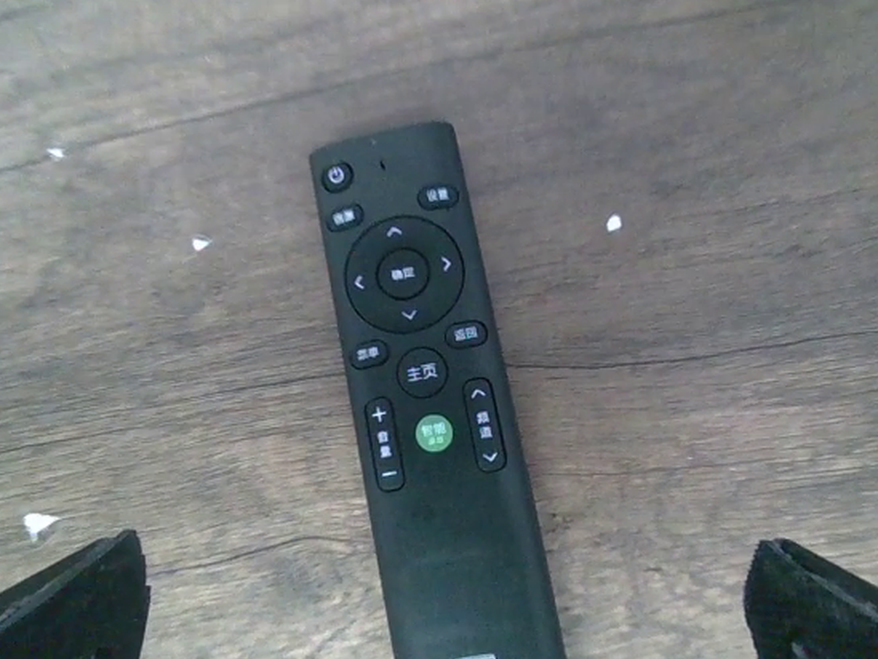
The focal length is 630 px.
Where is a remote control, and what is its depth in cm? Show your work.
Location: (475, 634)
Edge pixels: (361, 456), (516, 424)
Span in the image = sqrt((516 - 361)^2 + (456 - 424)^2) = 158 px
Real span ≈ 3.8 cm
Distance = focal length * real span / span in the image = 630 * 3.8 / 158 = 15.2 cm
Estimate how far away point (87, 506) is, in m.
0.165
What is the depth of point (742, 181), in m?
0.170
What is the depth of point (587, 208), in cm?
17.1
